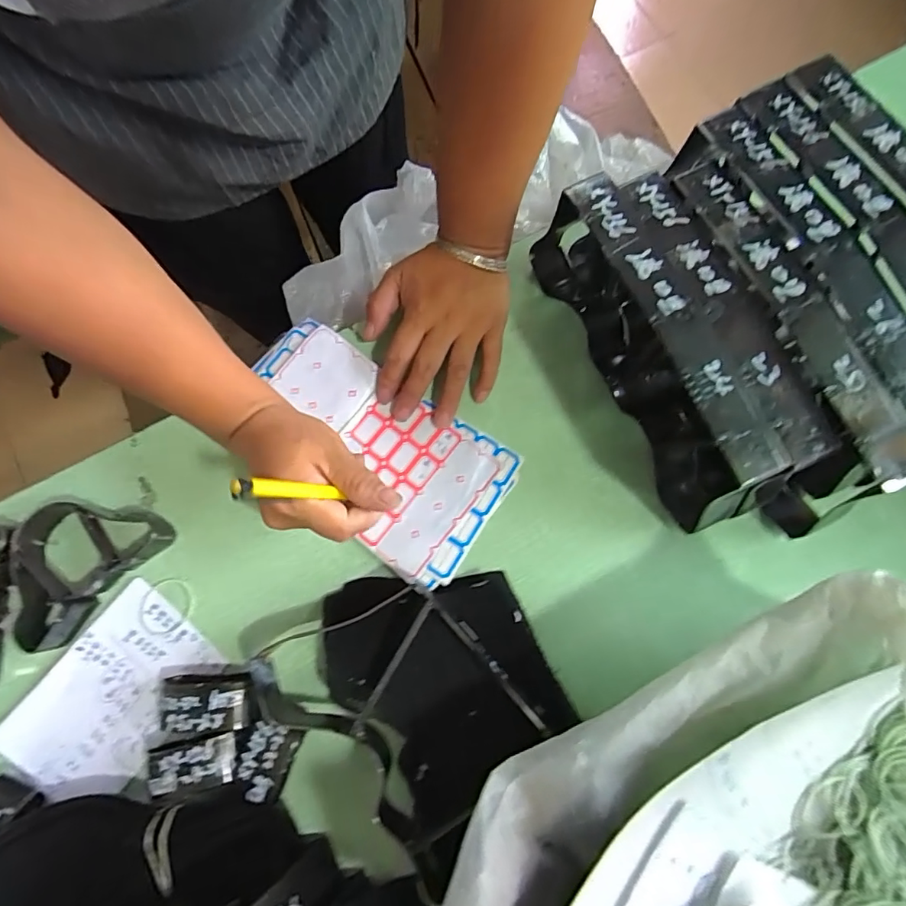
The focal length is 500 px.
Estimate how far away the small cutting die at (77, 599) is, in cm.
40.0
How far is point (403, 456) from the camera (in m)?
0.406
